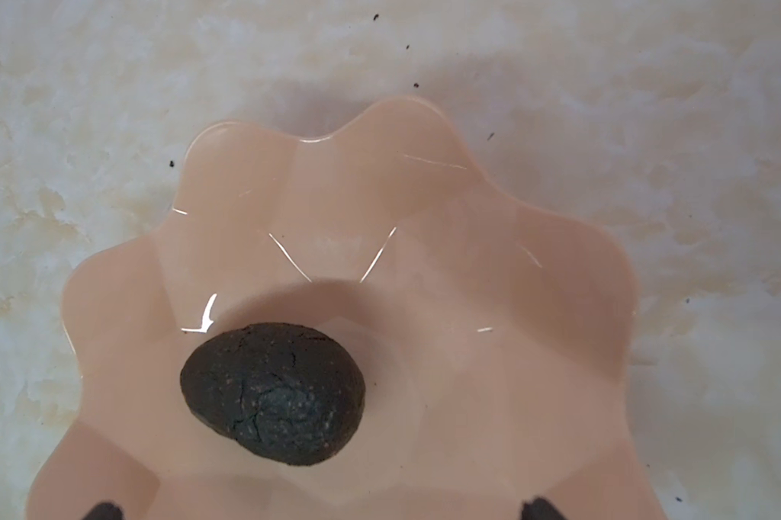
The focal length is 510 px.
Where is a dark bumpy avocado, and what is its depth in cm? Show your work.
Pixel: (271, 380)
Edge pixels: (202, 344), (354, 430)
Apparent size = √((354 − 202)² + (430 − 344)²) = 175 px
Physical size ≈ 7.9 cm
Distance = focal length × physical size ÷ apparent size = 510 × 7.9 ÷ 175 = 23.0 cm
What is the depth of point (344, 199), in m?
0.25
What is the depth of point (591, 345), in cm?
18.8
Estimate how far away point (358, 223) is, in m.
0.25
